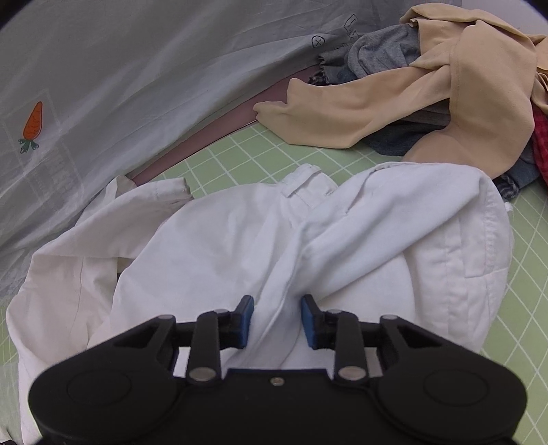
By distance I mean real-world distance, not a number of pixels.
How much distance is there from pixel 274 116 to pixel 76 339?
38.6 centimetres

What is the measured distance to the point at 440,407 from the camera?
3.8 centimetres

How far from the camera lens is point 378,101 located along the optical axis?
0.276 metres

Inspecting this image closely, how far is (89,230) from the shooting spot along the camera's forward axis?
17.7cm

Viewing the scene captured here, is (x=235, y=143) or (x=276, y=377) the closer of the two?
(x=276, y=377)

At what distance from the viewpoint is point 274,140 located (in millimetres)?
341

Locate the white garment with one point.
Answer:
[239,233]

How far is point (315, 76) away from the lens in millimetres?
379

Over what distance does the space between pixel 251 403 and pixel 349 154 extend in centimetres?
30.6

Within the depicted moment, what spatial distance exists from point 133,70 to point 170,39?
63 millimetres

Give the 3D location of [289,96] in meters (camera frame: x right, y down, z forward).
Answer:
(0.012, -0.181, 0.293)

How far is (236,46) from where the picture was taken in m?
0.295

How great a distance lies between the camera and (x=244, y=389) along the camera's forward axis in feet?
0.167

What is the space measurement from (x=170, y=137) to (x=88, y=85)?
0.148 meters

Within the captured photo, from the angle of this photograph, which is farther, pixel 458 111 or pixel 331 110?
pixel 331 110

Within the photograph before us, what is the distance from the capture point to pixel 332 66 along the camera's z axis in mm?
372

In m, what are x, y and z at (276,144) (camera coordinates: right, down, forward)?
(-0.004, -0.128, 0.334)

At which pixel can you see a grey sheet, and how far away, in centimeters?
(144, 68), 24.6 centimeters
